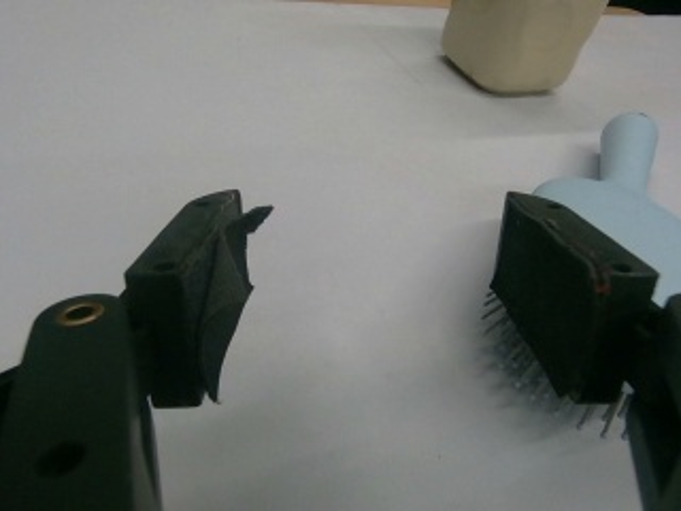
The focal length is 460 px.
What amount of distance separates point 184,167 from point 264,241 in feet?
0.202

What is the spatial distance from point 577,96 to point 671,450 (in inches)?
13.91

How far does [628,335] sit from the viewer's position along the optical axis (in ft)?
0.259

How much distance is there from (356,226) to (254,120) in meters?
0.097

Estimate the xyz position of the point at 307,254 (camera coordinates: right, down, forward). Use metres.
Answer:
(-0.013, 0.000, 0.191)

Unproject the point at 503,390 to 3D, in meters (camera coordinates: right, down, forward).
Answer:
(0.057, 0.047, 0.159)

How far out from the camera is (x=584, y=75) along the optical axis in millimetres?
391

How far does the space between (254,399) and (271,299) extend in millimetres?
40

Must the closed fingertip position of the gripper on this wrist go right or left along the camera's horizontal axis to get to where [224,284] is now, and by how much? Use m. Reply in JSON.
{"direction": "left", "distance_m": 0.030}

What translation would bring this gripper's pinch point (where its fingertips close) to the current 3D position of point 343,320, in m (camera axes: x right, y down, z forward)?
(-0.006, 0.028, 0.063)

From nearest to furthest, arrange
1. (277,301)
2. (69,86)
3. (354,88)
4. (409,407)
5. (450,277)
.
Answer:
(409,407), (277,301), (450,277), (69,86), (354,88)

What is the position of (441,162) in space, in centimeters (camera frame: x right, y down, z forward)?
(5.6, -5.2, 25.7)

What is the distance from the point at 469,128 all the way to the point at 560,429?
0.196 m

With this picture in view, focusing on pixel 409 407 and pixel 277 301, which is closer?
pixel 409 407

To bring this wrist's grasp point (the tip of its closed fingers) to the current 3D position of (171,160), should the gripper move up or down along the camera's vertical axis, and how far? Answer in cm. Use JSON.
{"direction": "up", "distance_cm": 4.0}

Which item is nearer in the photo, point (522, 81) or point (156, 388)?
point (156, 388)

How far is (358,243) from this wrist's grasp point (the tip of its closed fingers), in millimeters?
93

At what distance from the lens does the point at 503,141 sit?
11.23 inches

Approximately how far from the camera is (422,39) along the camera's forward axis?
391mm

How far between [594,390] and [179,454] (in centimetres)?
10.6

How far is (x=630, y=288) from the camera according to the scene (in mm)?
76

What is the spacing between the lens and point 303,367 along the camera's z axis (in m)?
0.154

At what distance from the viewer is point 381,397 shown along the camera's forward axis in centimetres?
15.0

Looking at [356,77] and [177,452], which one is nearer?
[177,452]

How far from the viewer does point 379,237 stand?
0.673ft

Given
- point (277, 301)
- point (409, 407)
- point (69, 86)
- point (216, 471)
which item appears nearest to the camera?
point (216, 471)

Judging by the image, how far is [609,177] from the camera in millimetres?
220
